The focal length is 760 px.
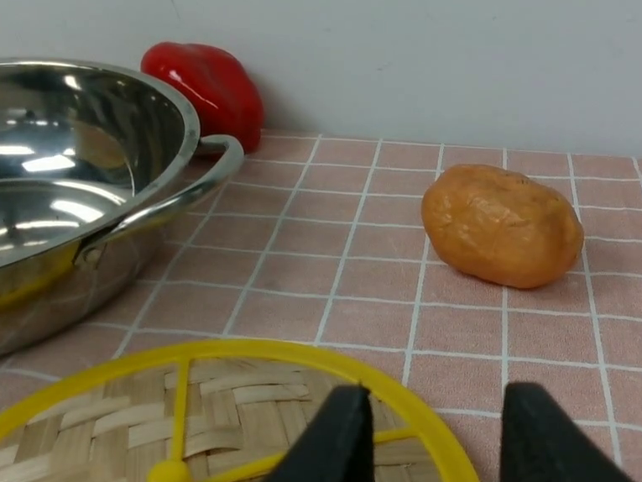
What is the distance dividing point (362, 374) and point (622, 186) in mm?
261

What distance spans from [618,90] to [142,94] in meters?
0.321

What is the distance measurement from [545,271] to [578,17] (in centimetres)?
21.8

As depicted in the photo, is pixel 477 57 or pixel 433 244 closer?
pixel 433 244

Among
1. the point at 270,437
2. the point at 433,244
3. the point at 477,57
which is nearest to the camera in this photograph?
the point at 270,437

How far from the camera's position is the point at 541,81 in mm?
533

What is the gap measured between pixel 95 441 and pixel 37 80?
0.273 m

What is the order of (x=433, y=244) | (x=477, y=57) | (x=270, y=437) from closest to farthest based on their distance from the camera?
(x=270, y=437) < (x=433, y=244) < (x=477, y=57)

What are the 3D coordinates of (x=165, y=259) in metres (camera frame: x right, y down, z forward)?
(-0.088, 0.010, 0.451)

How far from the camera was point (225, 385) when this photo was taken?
0.333 metres

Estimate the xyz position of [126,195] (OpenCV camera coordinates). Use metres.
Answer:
(-0.117, -0.028, 0.482)

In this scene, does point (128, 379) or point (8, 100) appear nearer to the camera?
point (128, 379)

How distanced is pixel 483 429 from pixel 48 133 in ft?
1.114

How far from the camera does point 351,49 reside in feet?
1.818

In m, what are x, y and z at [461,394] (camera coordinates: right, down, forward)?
(0.062, 0.068, 0.333)

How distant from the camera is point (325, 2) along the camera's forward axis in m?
0.539

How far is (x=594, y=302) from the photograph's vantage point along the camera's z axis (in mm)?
386

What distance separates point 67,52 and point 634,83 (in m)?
0.419

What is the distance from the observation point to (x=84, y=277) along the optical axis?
1.183 ft

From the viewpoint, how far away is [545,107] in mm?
544

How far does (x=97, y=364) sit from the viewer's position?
36.8 cm

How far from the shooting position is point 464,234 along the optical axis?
1.284ft
